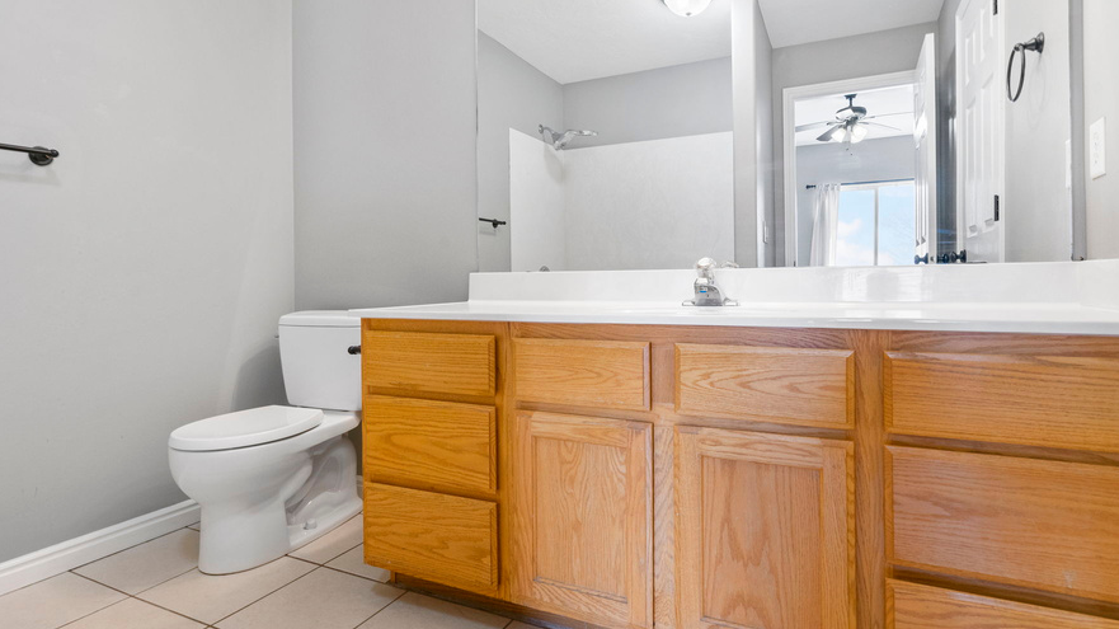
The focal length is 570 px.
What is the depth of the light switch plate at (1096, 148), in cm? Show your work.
Opposite edges: (1096, 119), (1097, 179)
True span ≈ 12.4 cm
Apparent span = √((1097 − 1096)² + (179 − 119)²) = 60 px
Depth = focal length × true span / apparent span = 570 × 12.4 / 60 = 117.8 cm
